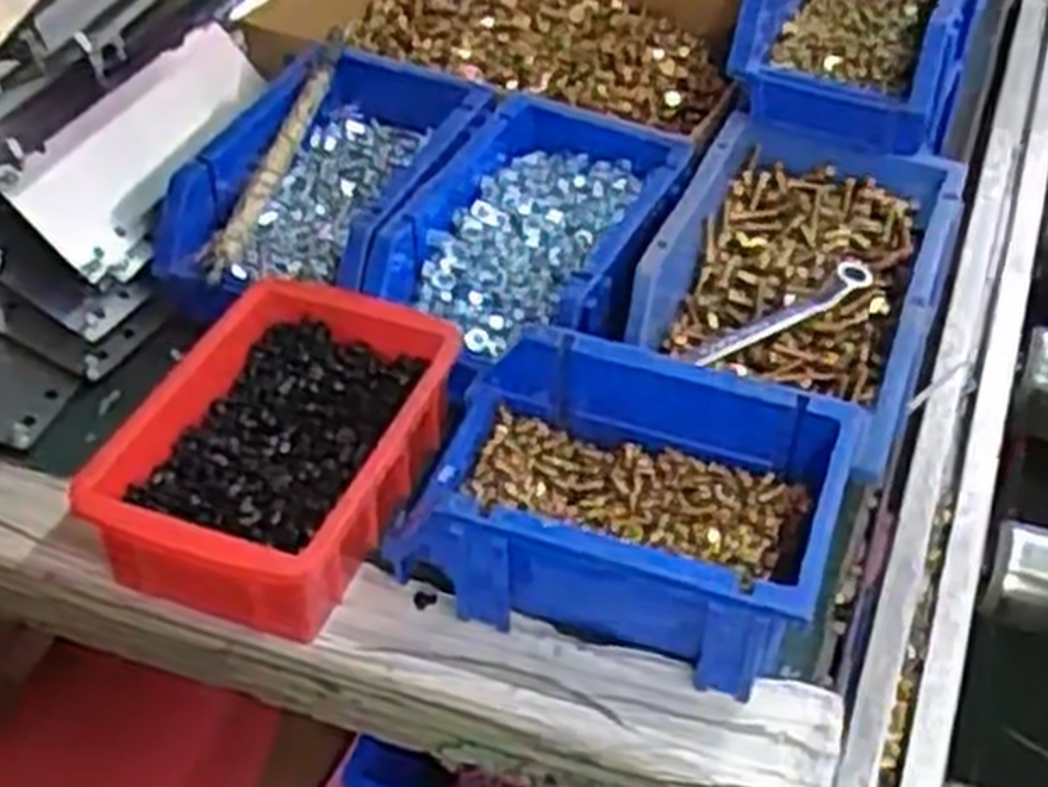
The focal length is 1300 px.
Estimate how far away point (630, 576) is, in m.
0.471
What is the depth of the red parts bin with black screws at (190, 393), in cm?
52.7
